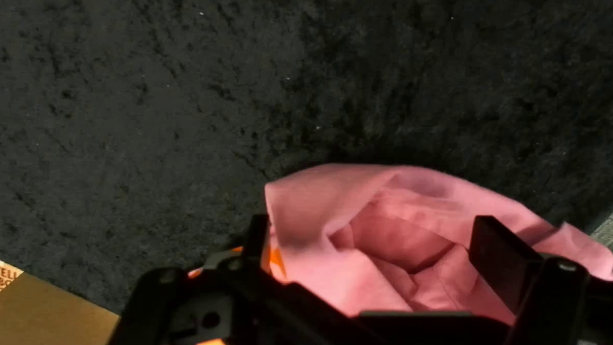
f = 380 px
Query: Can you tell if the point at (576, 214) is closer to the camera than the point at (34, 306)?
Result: yes
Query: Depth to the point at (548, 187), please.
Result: Estimated at 214 mm.
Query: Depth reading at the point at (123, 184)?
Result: It's about 235 mm away.
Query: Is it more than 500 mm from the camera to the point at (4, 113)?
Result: no
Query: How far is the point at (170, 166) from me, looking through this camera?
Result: Around 228 mm.
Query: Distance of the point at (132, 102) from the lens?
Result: 214 mm from the camera.
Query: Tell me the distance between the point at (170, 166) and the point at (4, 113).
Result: Best guess: 103 mm.
